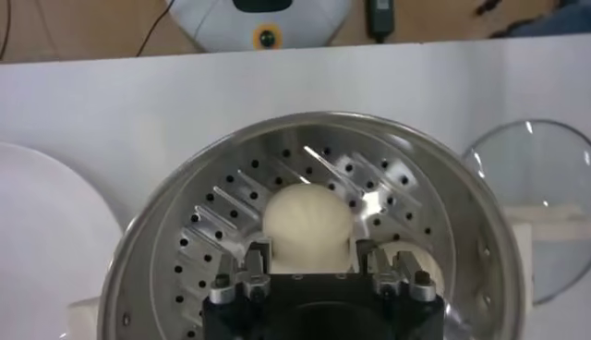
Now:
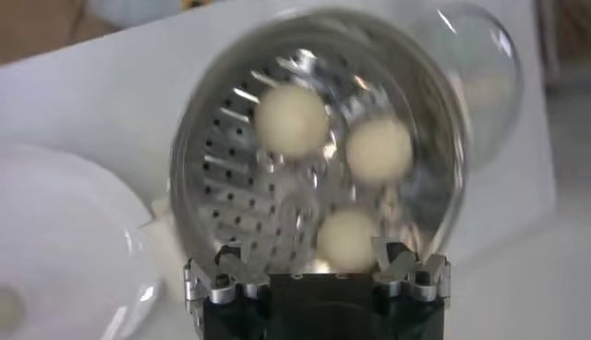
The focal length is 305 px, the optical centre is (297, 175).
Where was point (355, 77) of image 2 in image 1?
[392, 184]
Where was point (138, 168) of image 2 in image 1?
[133, 201]
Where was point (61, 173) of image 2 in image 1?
[54, 186]
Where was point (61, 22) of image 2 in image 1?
[143, 23]
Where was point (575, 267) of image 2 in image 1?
out of view
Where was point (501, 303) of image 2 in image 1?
out of view
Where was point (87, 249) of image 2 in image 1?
[54, 271]
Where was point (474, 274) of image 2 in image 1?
out of view
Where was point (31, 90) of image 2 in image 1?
[54, 96]
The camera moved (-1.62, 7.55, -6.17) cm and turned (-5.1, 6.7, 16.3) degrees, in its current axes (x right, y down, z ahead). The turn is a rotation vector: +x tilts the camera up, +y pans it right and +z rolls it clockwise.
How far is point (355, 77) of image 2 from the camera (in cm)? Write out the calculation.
In image 1: (392, 184)
Lens distortion: small
With the camera's turn undone = (392, 184) rotated by (5.1, -6.7, -16.3) degrees = (350, 136)
Shift in y = 136 - 77 = 59 px
Pixels from centre = 136 - 175 = -39 px
Depth = (focal length × move down - pixels from centre × move ahead) / shift = (305 × 7.55 - (-39) × (-6.17)) / 59 = (2302.75 - 240.63) / 59 = 2062.12 / 59 = 35.0 cm
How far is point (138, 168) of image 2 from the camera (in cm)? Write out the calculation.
In image 1: (133, 201)
Lens distortion: small
With the camera's turn undone = (133, 201) rotated by (5.1, -6.7, -16.3) degrees = (98, 228)
Shift in y = 228 - 168 = 60 px
Pixels from centre = 228 - 175 = 53 px
Depth = (focal length × move down - pixels from centre × move ahead) / shift = (305 × 7.55 - 53 × (-6.17)) / 60 = (2302.75 - (-327.01)) / 60 = 2629.76 / 60 = 43.8 cm
